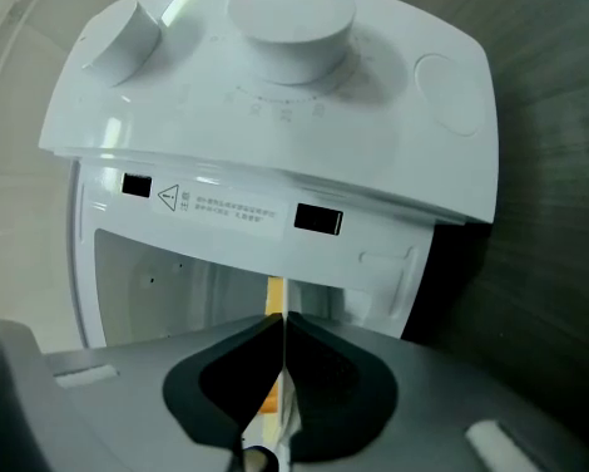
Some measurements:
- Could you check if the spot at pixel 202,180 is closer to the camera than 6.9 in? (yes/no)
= Yes.
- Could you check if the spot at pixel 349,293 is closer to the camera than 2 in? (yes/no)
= No.
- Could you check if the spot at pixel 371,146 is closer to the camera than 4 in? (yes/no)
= Yes.
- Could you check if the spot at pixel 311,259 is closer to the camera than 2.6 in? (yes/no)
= No.
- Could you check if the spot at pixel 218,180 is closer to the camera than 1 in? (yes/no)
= No.
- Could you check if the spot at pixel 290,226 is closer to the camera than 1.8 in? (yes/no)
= No.
